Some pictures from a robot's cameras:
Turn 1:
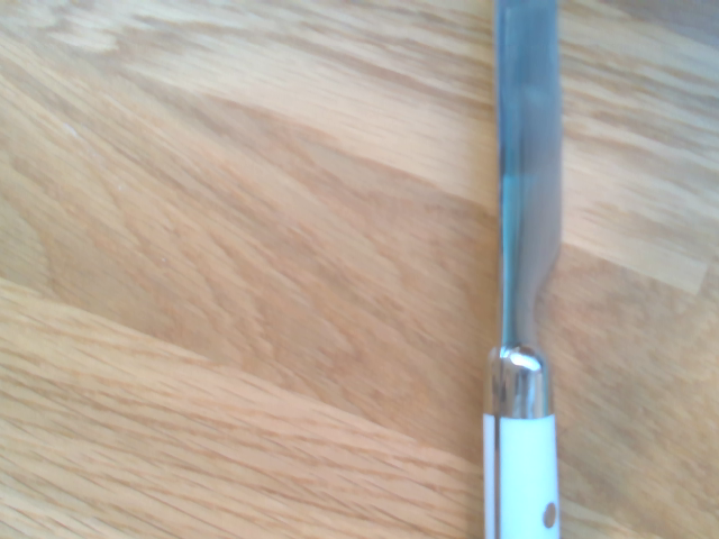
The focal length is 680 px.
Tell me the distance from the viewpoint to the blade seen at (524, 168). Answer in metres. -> Around 0.140 m.
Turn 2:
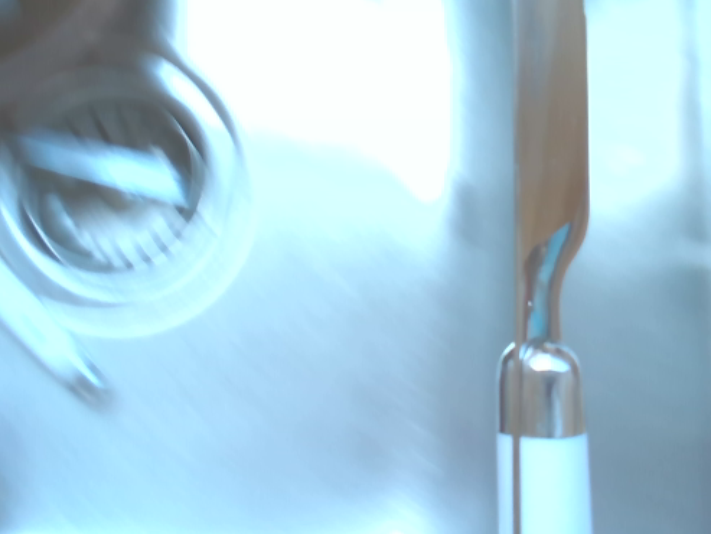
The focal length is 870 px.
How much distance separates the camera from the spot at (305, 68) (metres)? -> Around 0.372 m.
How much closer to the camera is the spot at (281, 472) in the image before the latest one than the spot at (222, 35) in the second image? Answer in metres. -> 0.227 m.
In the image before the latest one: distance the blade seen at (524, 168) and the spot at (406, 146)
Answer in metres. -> Around 0.025 m.
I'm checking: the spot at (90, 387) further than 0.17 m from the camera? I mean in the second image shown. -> Yes.
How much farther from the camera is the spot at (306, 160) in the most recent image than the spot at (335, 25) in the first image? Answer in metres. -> 0.226 m.
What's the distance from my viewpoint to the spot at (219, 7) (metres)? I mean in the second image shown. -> Around 0.372 m.
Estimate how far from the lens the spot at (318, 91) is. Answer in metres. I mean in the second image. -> Around 0.371 m.
